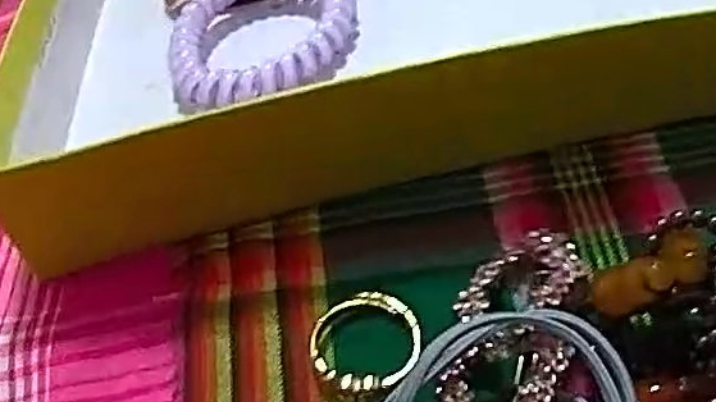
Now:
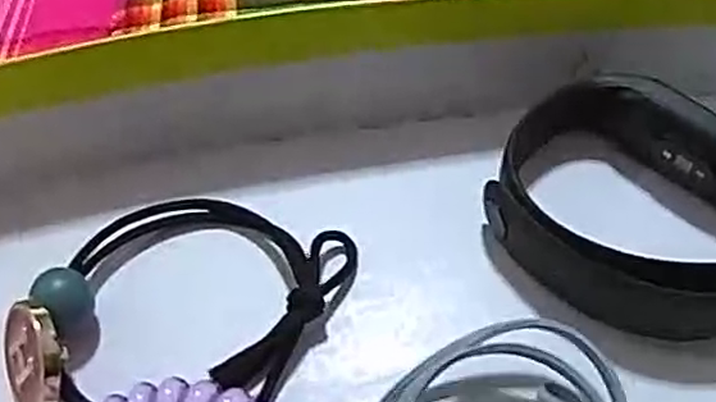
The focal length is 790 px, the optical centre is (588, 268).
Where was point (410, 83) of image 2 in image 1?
out of view
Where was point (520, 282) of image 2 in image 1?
out of view
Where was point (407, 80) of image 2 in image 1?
out of view
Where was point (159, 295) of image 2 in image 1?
out of view
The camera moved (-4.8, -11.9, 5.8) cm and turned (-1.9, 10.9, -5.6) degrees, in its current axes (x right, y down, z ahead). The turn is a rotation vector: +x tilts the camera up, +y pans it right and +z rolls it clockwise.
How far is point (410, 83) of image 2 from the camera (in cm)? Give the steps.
Same point in image 1: out of view, so can't triangulate
Depth by eye ≈ 16.0 cm
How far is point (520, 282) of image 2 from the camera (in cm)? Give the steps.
Same point in image 1: out of view, so can't triangulate
Depth by eye ≈ 15.3 cm
